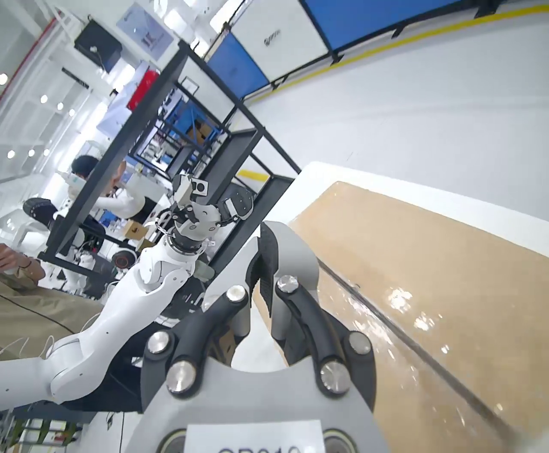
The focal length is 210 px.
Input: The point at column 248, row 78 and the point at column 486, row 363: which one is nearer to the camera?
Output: the point at column 486, row 363
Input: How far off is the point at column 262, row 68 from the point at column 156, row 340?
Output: 398.5 centimetres
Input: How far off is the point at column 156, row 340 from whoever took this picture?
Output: 6.9 centimetres
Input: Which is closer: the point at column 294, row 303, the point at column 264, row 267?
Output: the point at column 294, row 303
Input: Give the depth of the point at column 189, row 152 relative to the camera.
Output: 165.2 centimetres
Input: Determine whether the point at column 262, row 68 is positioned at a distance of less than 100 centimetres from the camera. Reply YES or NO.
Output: NO
